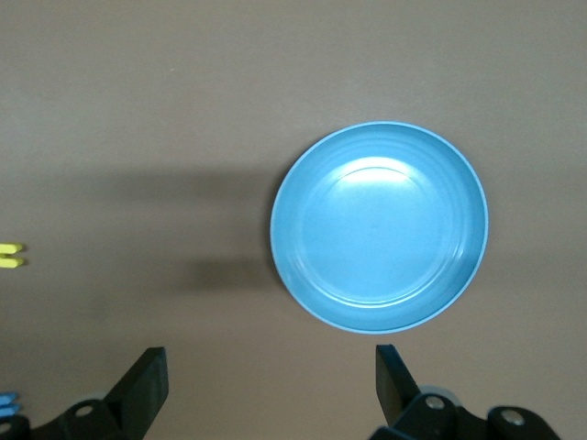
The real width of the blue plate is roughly 20 cm.
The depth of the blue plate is 34 cm.
